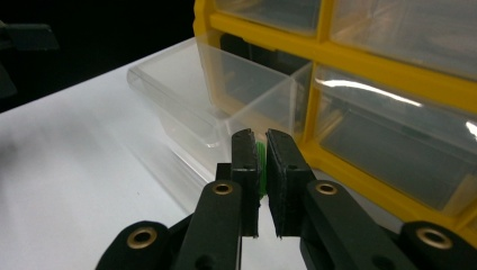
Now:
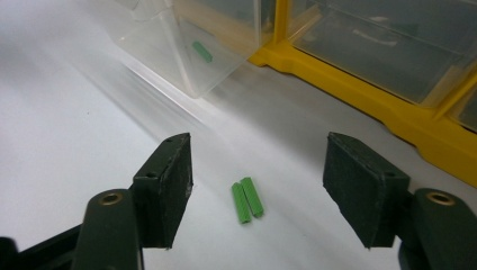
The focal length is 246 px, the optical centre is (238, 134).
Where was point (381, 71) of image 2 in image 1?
[401, 178]
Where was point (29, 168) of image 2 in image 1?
[85, 243]
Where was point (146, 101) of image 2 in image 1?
[189, 185]
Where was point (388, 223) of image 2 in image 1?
on the gripper
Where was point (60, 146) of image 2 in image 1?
[112, 224]
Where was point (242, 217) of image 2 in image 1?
out of view
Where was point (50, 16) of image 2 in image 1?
[111, 101]
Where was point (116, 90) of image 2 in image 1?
[163, 173]
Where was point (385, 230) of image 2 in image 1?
on the gripper
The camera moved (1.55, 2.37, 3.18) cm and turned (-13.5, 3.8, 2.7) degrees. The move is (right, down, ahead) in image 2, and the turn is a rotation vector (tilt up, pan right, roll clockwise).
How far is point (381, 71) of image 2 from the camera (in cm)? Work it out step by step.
Same point in image 1: (401, 178)
Lens distortion: small
With the camera's turn undone = (401, 178) rotated by (13.5, -3.8, -2.7) degrees = (377, 112)
Shift in y = 112 − 71 = 41 px
Pixels from centre = 112 − 134 = -22 px
Depth = (focal length × move down − pixels from centre × move ahead) ÷ shift = (246 × 2.37 − (-22) × 3.18) ÷ 41 = (583.02 − (-69.96)) ÷ 41 = 652.98 ÷ 41 = 15.9 cm
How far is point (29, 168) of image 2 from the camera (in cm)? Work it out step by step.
Same point in image 1: (85, 243)
Lens distortion: small
With the camera's turn undone = (85, 243) rotated by (13.5, -3.8, -2.7) degrees = (78, 189)
Shift in x = 78 − 29 = 49 px
Pixels from centre = 78 − 238 = -160 px
Depth = (focal length × move right − pixels from centre × move ahead) ÷ shift = (246 × 1.55 − (-160) × 3.18) ÷ 49 = (381.3 − (-508.8)) ÷ 49 = 890.1 ÷ 49 = 18.2 cm
